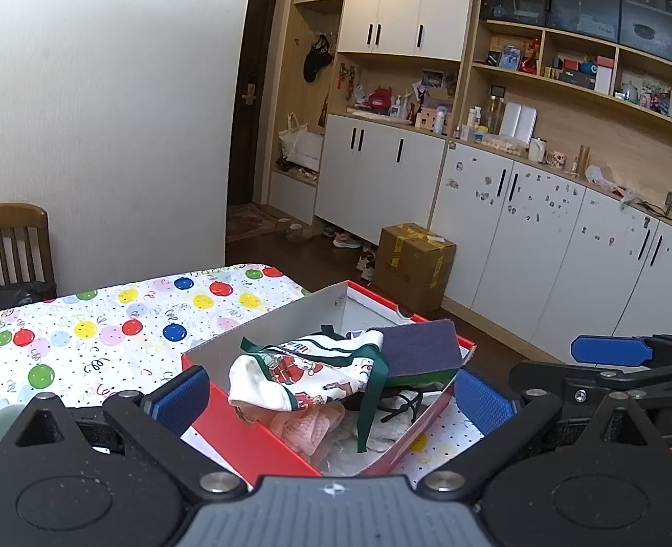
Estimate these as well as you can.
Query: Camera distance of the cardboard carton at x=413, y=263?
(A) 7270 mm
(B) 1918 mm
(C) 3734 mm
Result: B
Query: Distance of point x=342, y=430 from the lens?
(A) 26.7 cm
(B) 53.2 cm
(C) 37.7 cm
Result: C
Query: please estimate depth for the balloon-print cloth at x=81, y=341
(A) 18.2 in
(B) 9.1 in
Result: A
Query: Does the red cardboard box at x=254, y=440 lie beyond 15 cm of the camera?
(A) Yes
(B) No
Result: A
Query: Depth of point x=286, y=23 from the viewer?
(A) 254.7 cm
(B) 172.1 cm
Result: A
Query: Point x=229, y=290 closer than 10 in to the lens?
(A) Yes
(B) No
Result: B
